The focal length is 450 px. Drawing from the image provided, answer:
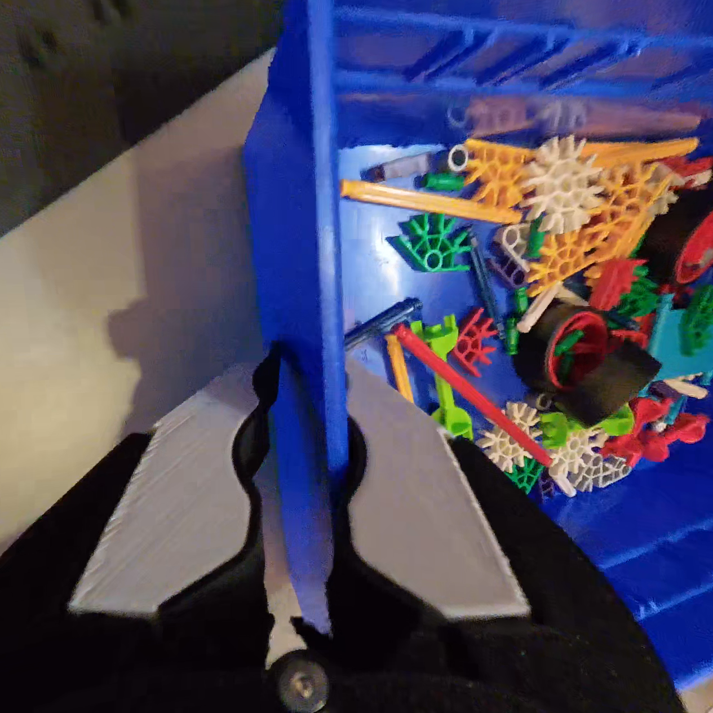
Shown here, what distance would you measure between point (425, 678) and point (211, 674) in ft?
0.08

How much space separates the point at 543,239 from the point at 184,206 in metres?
0.14

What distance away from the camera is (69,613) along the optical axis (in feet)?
0.18

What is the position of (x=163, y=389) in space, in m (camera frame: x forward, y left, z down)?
(0.165, 0.074, 0.013)

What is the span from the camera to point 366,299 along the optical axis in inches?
7.26

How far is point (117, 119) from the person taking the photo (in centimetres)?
13.6

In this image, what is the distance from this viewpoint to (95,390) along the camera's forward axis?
154mm

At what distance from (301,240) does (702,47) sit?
0.12 m

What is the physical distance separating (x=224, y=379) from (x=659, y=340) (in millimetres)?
231

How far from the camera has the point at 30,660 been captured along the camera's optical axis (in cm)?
4.9

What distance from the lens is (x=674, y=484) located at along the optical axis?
0.28m

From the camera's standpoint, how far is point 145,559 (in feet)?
0.21

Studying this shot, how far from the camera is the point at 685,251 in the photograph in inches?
9.00

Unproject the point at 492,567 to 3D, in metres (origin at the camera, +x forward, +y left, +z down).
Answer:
(0.069, -0.020, 0.032)

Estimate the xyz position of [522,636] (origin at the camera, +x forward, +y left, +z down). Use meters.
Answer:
(0.060, -0.022, 0.038)

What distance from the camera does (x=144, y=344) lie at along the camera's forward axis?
15.9cm

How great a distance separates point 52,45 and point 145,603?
144 mm
